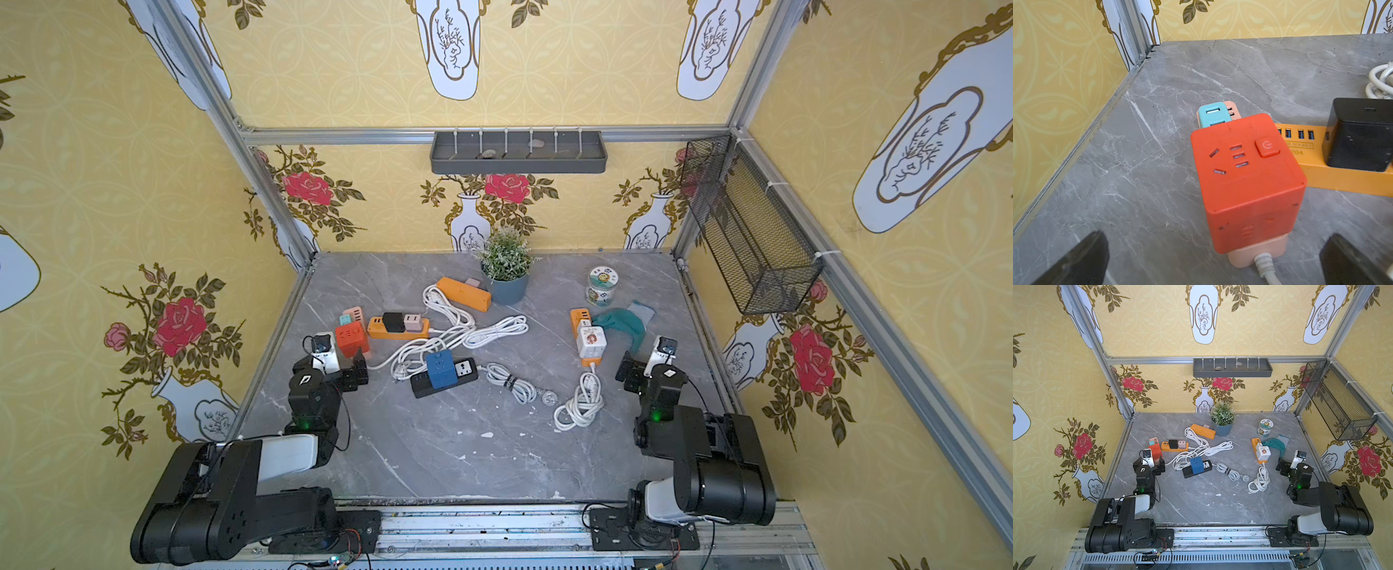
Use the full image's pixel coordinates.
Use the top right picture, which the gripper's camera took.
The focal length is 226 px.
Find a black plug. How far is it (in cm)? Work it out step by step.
Position in the image: (1365, 134)
Endpoints: (1365, 170), (1371, 98)
Apparent span = sqrt((1371 - 1365)^2 + (170 - 98)^2) = 72 px
Physical span ≈ 5.6 cm
Distance = focal length * physical span / apparent span = 226 * 5.6 / 72 = 17.6 cm
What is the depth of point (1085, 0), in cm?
38.6
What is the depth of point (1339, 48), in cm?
39.9
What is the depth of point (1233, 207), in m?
0.121
